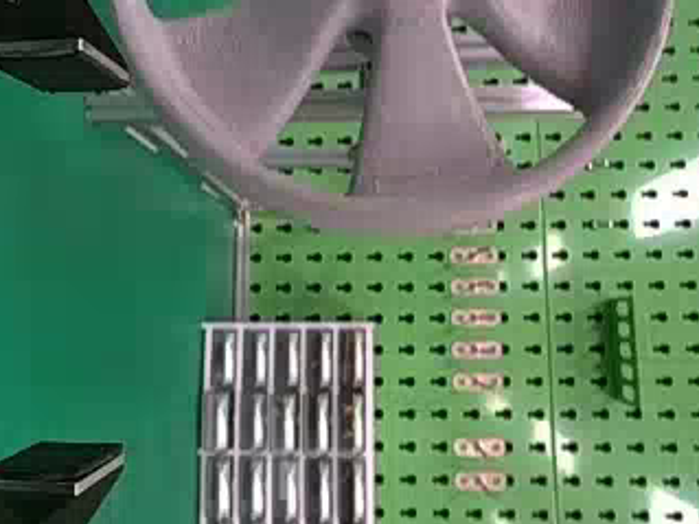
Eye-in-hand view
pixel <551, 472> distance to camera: 71.2 centimetres
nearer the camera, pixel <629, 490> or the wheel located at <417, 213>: the wheel located at <417, 213>
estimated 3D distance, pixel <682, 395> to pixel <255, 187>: 78.5 centimetres
